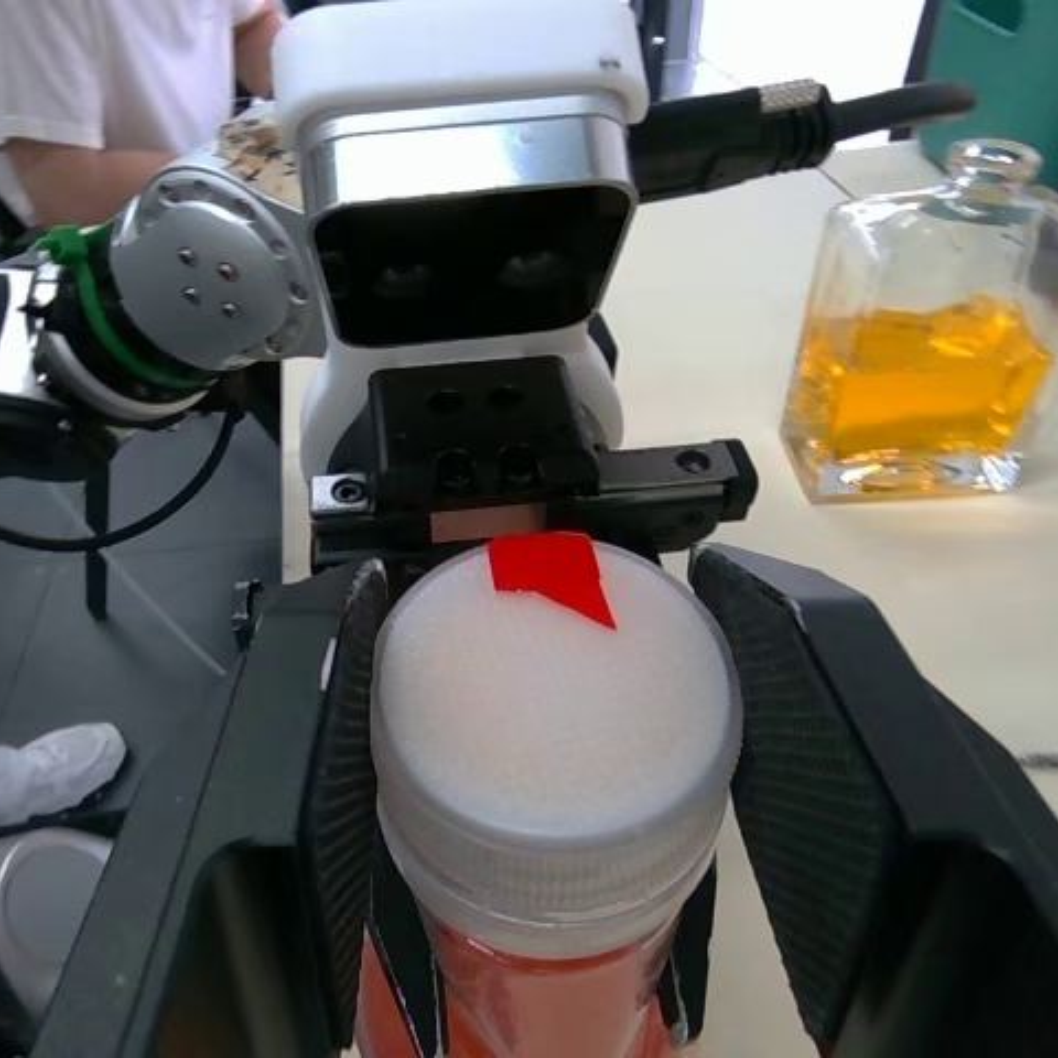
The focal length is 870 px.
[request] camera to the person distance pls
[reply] 83.2 centimeters
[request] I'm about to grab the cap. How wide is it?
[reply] 3.4 centimeters
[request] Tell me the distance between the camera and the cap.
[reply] 8.4 centimeters
